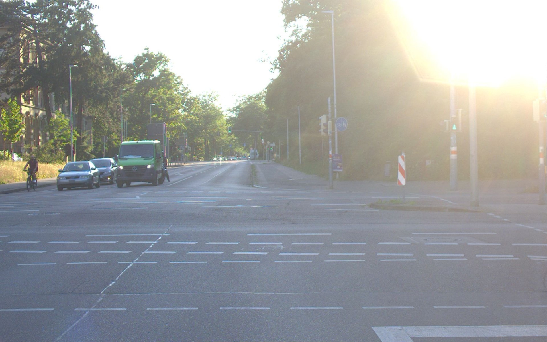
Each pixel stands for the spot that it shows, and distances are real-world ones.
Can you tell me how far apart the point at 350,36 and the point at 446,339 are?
165 ft

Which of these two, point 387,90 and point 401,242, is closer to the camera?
point 401,242

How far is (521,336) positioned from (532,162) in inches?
1440

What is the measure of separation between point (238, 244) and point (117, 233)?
3360 mm

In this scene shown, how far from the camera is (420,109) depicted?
49.6 meters

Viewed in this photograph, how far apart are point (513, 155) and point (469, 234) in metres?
27.3

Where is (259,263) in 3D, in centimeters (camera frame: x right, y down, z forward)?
(-17, 131, 1347)

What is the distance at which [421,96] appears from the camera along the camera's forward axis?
147 ft

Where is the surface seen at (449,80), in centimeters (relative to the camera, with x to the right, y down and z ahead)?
(817, -396, 4479)

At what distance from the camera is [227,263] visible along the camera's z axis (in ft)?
44.1

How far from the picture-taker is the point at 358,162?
50.3m

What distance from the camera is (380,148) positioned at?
1896 inches

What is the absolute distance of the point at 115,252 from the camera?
49.3 ft

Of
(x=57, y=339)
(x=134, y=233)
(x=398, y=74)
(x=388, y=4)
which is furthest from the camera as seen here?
(x=388, y=4)

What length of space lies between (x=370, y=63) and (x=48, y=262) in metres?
41.7

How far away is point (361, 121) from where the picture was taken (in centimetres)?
4893

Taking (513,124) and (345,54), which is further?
(345,54)

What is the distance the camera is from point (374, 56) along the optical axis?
4552 cm

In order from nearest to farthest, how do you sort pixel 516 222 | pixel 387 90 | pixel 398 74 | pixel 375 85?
pixel 516 222
pixel 398 74
pixel 387 90
pixel 375 85

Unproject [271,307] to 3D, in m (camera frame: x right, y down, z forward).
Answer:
(0.00, 1.38, 9.76)

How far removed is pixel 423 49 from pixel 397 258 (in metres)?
30.7

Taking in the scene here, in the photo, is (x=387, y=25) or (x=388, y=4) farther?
(x=388, y=4)

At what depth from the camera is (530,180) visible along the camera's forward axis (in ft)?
138
